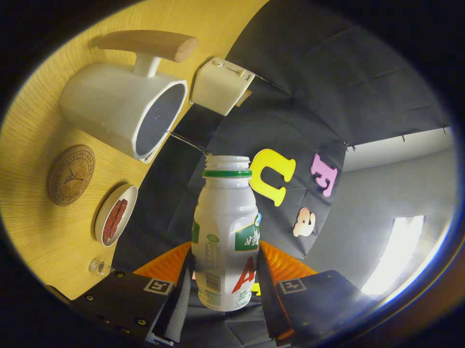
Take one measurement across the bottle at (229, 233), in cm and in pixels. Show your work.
Actual span: about 5.0 cm
Edges: (191, 231), (259, 235)
Span in the image = sqrt((259 - 191)^2 + (235 - 231)^2) = 68 px
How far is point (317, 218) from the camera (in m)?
1.087
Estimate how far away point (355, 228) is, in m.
1.225
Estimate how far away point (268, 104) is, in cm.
98.9
